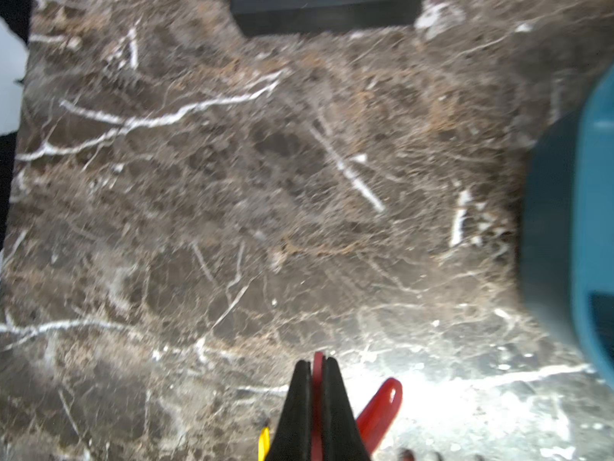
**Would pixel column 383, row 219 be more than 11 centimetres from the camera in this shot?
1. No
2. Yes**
2

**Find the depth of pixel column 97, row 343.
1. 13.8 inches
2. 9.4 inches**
2

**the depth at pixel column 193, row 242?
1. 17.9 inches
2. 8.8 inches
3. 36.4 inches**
2

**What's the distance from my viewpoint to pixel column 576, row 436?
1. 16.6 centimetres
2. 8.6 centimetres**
1

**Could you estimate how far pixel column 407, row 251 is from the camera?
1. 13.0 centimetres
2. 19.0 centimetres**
2

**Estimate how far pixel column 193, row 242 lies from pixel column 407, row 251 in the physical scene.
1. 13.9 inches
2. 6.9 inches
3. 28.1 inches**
2

